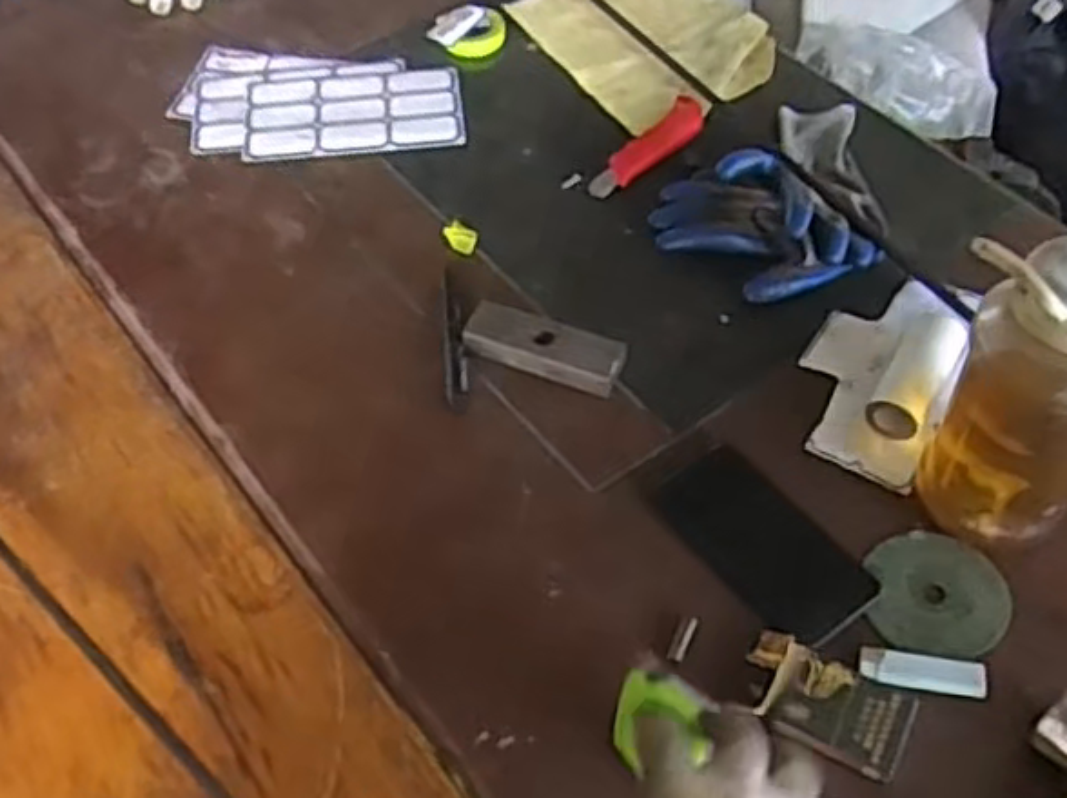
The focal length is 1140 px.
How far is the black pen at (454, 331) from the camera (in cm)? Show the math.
Opposite edges: (453, 273), (457, 410)
Physical size across the view ≈ 10.9 cm
Size in the image = sqrt((457 - 453)^2 + (410 - 273)^2) = 137 px
Depth = focal length * physical size / size in the image = 1140 * 10.9 / 137 = 90.7 cm
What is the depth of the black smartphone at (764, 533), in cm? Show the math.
Opposite edges: (682, 467), (843, 628)
Physical size across the view ≈ 15.6 cm
Size in the image = sqrt((843 - 682)^2 + (628 - 467)^2) = 228 px
Depth = focal length * physical size / size in the image = 1140 * 15.6 / 228 = 78.0 cm
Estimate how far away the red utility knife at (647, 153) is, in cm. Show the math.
Opposite edges: (594, 197), (702, 103)
Physical size across the view ≈ 13.1 cm
Size in the image = sqrt((702 - 594)^2 + (197 - 103)^2) = 143 px
Depth = focal length * physical size / size in the image = 1140 * 13.1 / 143 = 104.4 cm
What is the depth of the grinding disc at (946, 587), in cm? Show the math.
Opposite edges: (865, 612), (1013, 612)
Physical size across the view ≈ 9.8 cm
Size in the image = 1013 - 865 = 148 px
Depth = focal length * physical size / size in the image = 1140 * 9.8 / 148 = 75.5 cm
